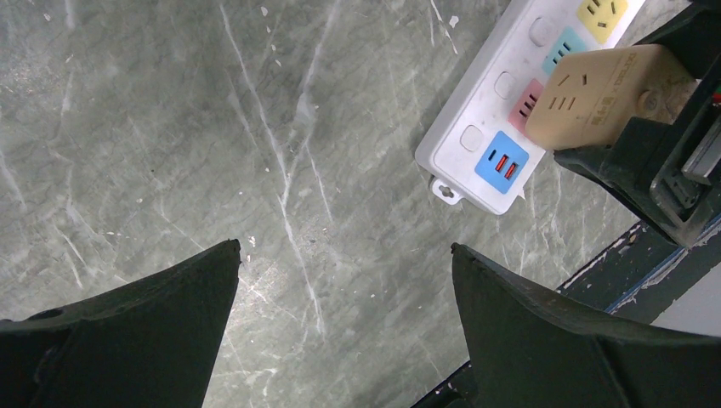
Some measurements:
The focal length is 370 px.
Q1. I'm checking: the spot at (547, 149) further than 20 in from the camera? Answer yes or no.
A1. no

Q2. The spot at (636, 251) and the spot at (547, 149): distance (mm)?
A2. 226 mm

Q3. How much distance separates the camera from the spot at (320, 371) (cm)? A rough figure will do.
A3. 29 cm

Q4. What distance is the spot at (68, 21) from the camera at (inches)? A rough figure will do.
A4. 8 in

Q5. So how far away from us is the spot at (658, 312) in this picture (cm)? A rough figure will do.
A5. 39 cm

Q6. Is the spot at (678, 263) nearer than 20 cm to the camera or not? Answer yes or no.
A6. no

